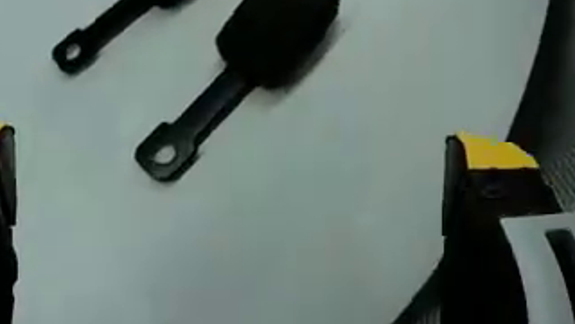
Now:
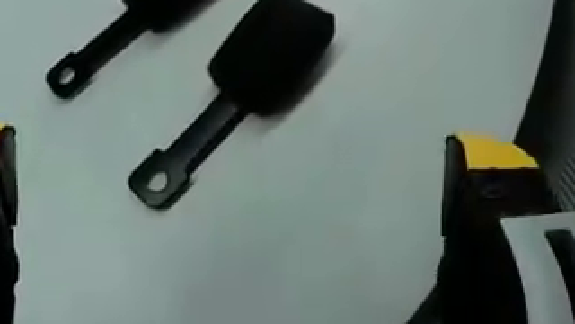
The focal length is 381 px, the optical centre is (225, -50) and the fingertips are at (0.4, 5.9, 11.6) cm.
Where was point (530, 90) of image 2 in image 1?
[528, 77]
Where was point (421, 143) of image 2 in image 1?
[423, 122]
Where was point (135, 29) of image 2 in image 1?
[142, 6]
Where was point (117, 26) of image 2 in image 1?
[123, 3]
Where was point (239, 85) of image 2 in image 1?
[245, 58]
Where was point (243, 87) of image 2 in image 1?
[249, 60]
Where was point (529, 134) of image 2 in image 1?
[526, 119]
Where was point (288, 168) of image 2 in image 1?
[295, 141]
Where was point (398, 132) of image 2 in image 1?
[401, 110]
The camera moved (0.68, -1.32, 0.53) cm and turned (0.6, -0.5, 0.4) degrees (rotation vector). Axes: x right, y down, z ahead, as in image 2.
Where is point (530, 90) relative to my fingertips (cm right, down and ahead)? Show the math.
Match in image 1: (528, 77)
Lens distortion: too large to triangulate
Estimated depth ≈ 18.8 cm
Right of the camera ≈ 21.3 cm
Down from the camera ≈ 9.7 cm
Offset = (right, down, depth) − fingertips = (21.3, 9.7, 18.8) − (0.4, 5.9, 11.6) = (20.9, 3.8, 7.2) cm
Between the fingers? no
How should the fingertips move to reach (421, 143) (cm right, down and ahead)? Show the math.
Match in image 1: (423, 122)
Lens distortion: too large to triangulate
Estimated depth ≈ 18.7 cm
Right of the camera ≈ 11.9 cm
Down from the camera ≈ 11.6 cm
Offset = (right, down, depth) − fingertips = (11.9, 11.6, 18.7) − (0.4, 5.9, 11.6) = (11.5, 5.7, 7.1) cm
Between the fingers? no
